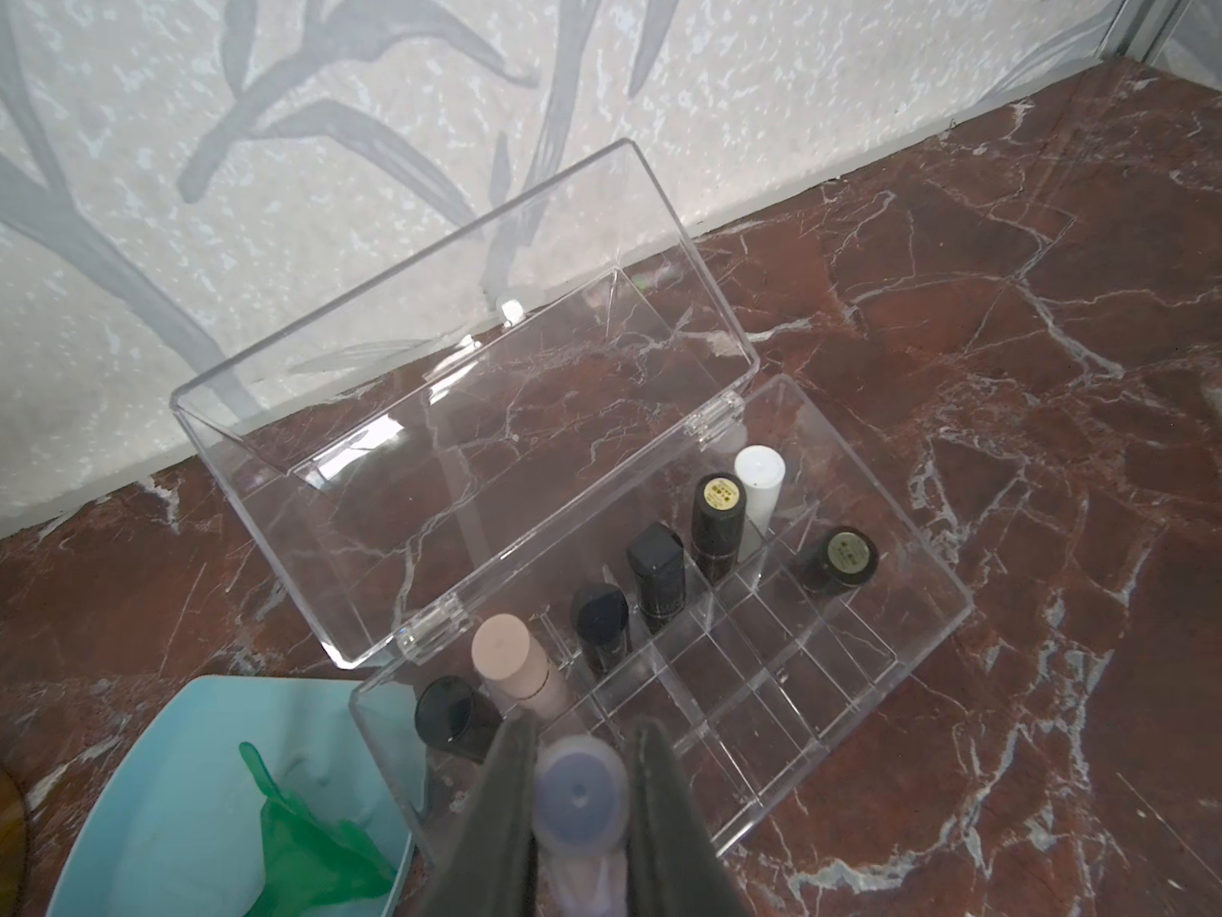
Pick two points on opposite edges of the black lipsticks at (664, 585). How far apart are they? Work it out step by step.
Actual size ≈ 3.8 cm
Opposite edges: (649, 526), (673, 620)
Size in pixels = √((673 − 649)² + (620 − 526)²) = 97 px
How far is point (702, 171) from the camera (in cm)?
40.9
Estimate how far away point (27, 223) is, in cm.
27.3
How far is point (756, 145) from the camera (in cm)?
41.3
